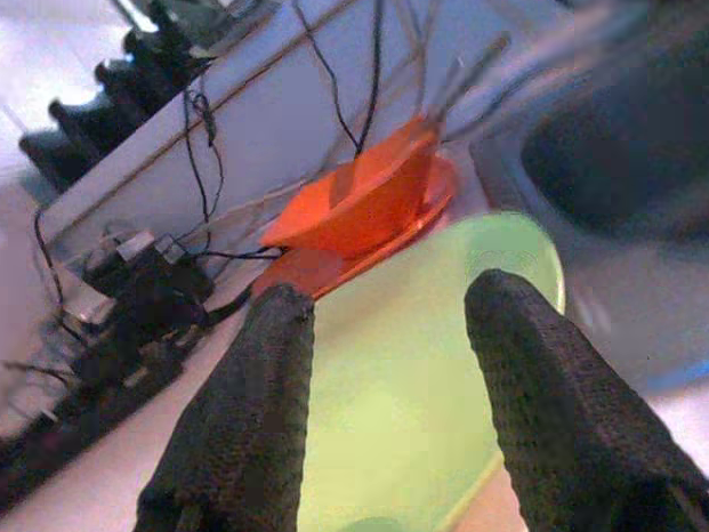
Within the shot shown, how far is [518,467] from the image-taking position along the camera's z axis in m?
0.075

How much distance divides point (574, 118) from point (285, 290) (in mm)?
431

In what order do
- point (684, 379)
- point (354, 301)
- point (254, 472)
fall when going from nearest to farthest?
point (254, 472), point (684, 379), point (354, 301)

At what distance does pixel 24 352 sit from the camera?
62.4cm

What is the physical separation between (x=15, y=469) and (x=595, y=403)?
0.519 meters

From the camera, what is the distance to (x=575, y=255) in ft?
0.724

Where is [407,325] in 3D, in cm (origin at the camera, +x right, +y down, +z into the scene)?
(2.9, 3.4, 25.5)

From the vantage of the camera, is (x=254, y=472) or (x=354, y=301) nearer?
(x=254, y=472)

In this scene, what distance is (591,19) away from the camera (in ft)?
1.588

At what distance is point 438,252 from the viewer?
0.283 m

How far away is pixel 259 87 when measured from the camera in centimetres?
55.9

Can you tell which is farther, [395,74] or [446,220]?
[395,74]

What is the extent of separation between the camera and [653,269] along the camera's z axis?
0.182m

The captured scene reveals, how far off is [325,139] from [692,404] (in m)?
0.500

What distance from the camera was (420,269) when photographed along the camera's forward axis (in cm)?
28.6

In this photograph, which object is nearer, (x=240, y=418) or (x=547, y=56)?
(x=240, y=418)

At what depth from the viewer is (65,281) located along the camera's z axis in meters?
0.695

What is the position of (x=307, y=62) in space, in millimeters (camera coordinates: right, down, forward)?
(-55, -236, 535)

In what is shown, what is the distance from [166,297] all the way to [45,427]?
194 mm

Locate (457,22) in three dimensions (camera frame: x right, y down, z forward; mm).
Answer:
(112, -267, 503)

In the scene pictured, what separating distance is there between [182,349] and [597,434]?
47.9cm

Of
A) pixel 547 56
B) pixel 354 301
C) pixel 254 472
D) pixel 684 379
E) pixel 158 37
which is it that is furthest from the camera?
pixel 158 37

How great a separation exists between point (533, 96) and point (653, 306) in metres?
0.398
